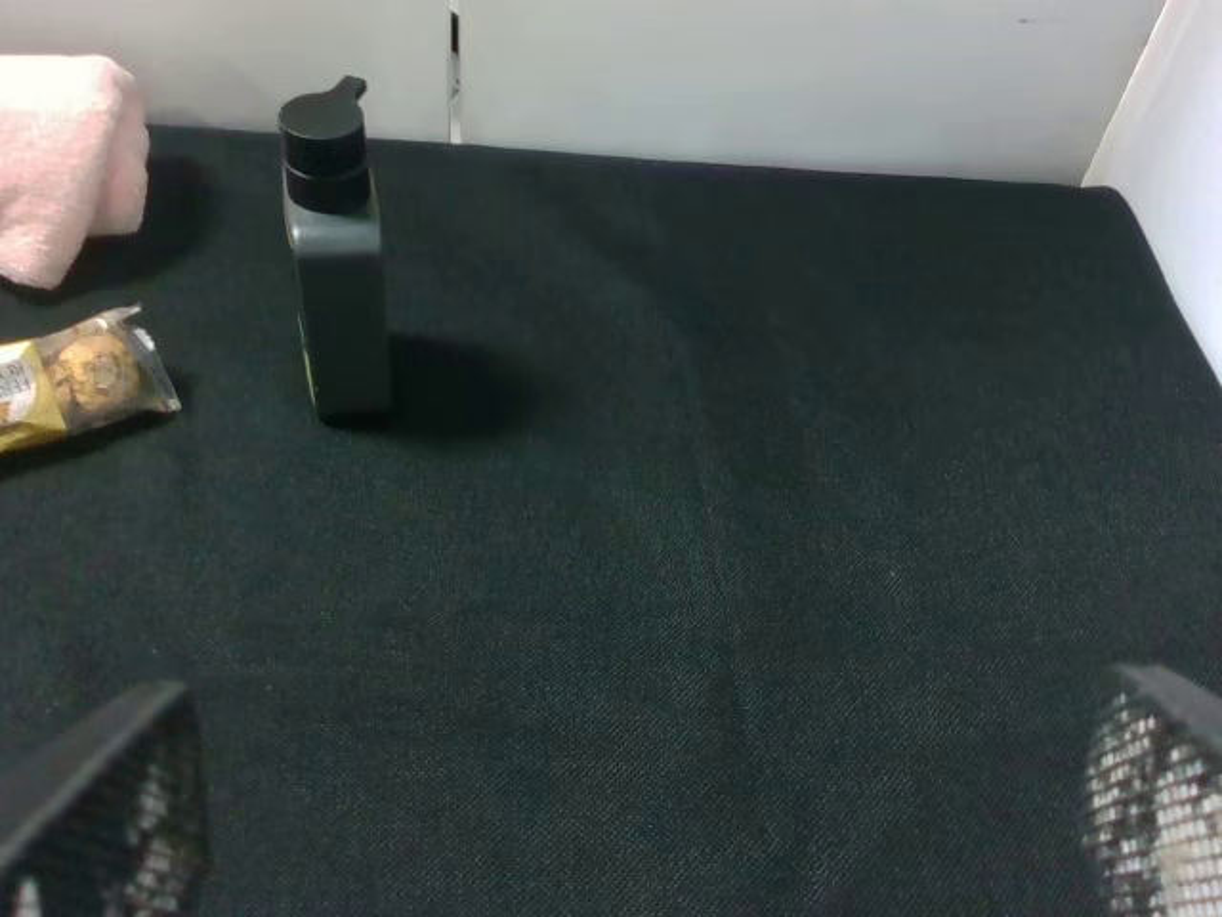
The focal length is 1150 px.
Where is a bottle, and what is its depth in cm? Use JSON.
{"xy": [333, 220], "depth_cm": 45.3}
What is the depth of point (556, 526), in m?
0.490
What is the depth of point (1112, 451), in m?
0.554
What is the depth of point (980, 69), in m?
0.684
